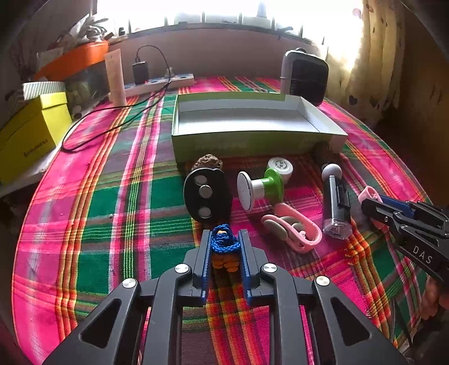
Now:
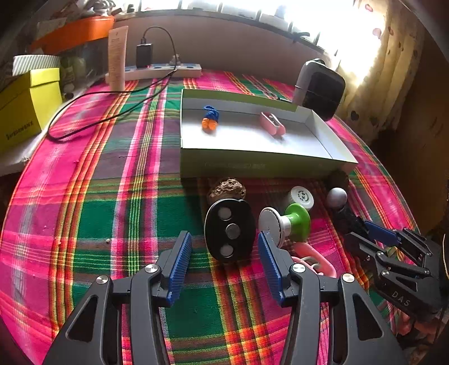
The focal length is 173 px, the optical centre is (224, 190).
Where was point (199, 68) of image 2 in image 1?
[192, 77]
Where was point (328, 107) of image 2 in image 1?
[315, 91]
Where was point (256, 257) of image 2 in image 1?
[234, 220]
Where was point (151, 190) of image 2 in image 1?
[148, 175]
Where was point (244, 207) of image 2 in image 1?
[219, 175]
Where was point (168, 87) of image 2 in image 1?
[164, 97]
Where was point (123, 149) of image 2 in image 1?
[126, 149]
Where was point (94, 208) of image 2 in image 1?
[102, 194]
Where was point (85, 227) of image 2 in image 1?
[93, 209]
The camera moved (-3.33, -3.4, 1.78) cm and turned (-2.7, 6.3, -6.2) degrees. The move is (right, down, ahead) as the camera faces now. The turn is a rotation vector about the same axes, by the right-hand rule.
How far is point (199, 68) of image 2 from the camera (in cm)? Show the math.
Match in image 1: (192, 77)
Lens distortion: too large to triangulate
Estimated depth ≈ 35.7 cm
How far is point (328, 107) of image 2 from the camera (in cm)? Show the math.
Match in image 1: (315, 91)
Lens distortion: too large to triangulate
Estimated depth ≈ 30.9 cm
